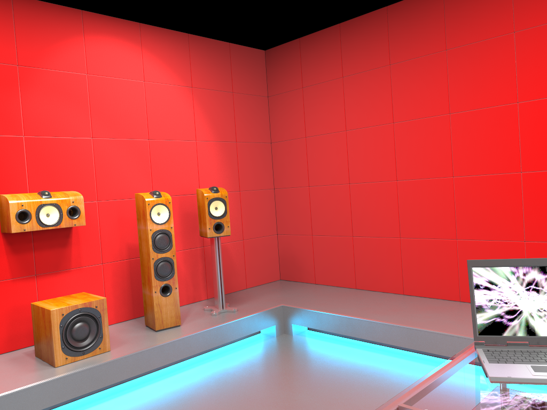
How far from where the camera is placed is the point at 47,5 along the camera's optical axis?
11.5ft

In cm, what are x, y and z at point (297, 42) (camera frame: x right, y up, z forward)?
(25, 164, 478)

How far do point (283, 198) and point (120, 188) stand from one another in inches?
71.3

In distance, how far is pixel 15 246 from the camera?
3322mm

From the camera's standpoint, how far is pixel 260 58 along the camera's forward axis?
5.06 m

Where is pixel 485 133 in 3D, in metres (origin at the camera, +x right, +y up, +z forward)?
(1.59, 0.54, 3.56)

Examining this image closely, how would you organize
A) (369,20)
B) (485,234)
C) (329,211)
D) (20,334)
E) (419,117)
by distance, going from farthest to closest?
1. (329,211)
2. (369,20)
3. (419,117)
4. (485,234)
5. (20,334)

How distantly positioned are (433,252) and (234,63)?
2.66 meters

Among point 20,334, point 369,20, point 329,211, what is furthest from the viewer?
point 329,211

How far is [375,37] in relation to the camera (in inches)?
164

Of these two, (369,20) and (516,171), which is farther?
(369,20)

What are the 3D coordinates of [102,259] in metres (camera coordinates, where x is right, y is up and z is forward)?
(-1.36, -0.44, 3.77)

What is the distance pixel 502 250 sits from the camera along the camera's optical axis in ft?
11.6

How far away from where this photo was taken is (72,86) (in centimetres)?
363

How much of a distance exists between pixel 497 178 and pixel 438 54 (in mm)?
1090

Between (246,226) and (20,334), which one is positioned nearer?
(20,334)

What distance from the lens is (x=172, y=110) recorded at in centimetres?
426

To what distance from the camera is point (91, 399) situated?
3013 mm

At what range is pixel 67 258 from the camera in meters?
3.57

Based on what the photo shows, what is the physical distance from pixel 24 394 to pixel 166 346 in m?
0.91

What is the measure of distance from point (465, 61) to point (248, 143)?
2.20 meters

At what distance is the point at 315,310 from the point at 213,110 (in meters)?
2.14
